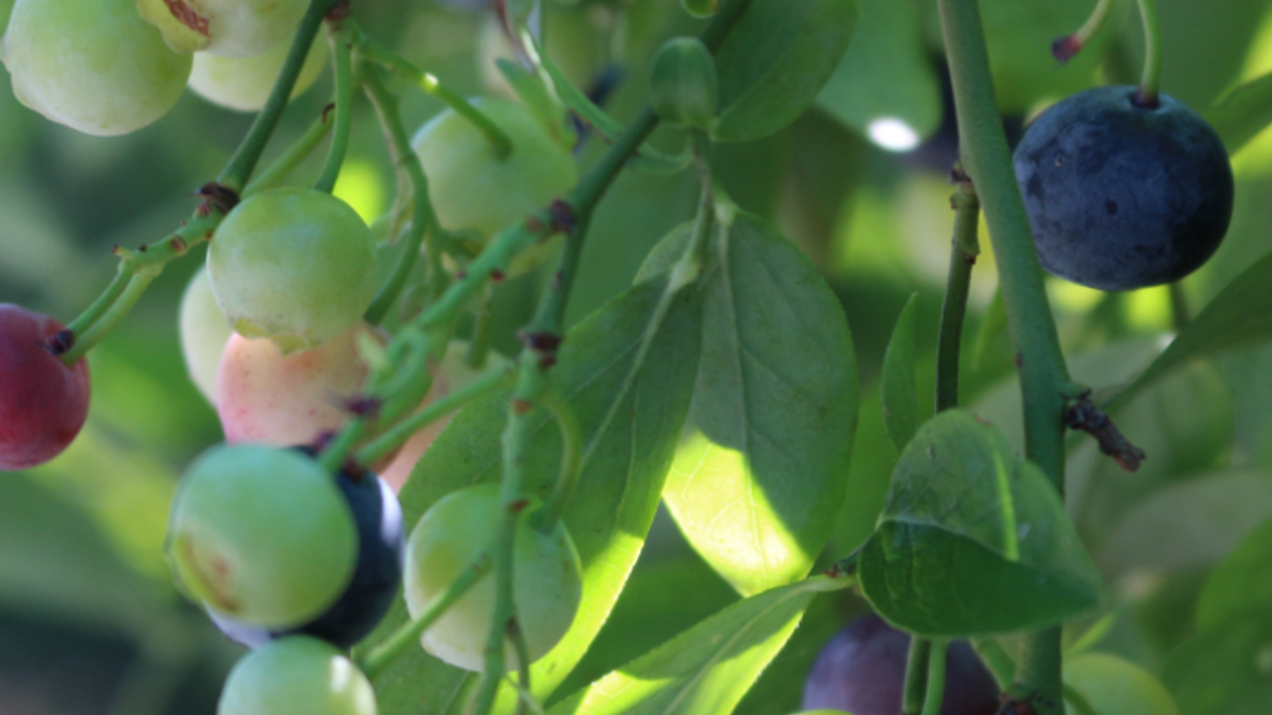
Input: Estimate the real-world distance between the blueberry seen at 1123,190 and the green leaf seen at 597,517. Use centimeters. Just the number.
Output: 4.2
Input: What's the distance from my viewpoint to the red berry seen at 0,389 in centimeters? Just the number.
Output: 17.7
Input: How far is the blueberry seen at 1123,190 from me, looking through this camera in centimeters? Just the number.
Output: 18.2
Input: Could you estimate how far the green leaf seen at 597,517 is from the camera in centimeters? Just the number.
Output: 17.4
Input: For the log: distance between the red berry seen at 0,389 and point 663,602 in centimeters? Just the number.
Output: 7.8
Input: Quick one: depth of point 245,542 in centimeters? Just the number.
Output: 14.4
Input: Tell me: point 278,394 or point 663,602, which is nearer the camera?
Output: point 278,394
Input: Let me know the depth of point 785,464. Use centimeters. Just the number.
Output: 17.8
